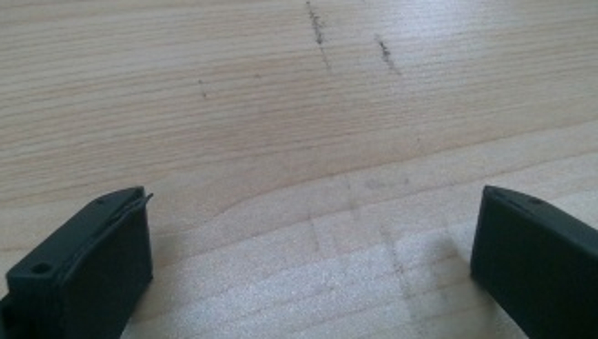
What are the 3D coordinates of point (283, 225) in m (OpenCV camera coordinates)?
(-0.004, 0.015, 0.107)

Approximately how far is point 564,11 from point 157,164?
0.157 metres

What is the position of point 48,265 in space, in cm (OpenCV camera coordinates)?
(-3.9, 1.5, 5.8)

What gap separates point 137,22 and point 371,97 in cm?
8.9

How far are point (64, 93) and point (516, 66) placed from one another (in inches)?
5.97

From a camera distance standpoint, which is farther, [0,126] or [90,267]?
[0,126]

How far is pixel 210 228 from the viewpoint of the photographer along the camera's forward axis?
0.105 metres

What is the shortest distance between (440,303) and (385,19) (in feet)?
0.335

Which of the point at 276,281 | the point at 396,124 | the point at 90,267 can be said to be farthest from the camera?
the point at 396,124

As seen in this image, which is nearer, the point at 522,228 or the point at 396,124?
the point at 522,228

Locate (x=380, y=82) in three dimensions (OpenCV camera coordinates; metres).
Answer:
(0.026, -0.028, 0.134)

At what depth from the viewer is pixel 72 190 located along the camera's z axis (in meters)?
0.108

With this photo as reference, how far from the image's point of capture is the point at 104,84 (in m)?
0.128

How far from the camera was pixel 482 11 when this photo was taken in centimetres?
15.4

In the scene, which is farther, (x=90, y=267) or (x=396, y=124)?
(x=396, y=124)

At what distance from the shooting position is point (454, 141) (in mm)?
124

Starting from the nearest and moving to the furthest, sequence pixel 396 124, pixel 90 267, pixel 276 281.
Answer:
pixel 90 267, pixel 276 281, pixel 396 124

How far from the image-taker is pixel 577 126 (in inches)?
5.08

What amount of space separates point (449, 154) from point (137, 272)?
9.3 cm

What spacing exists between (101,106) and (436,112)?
10.7 centimetres

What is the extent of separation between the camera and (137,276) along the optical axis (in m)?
0.079

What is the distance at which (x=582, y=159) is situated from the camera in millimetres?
123

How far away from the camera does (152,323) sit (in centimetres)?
9.2
